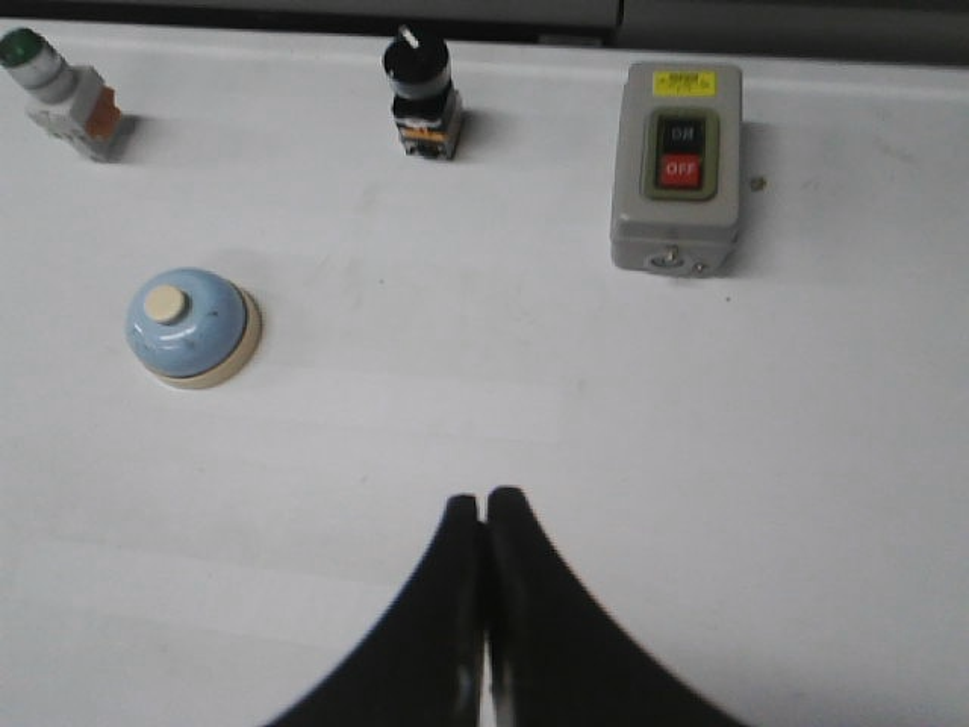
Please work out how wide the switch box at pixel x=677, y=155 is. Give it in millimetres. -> Probably around 57 mm.
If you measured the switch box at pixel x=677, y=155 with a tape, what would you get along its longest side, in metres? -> Best guess, 0.106 m.
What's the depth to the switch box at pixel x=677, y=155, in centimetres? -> Somewhere near 35.9 cm.
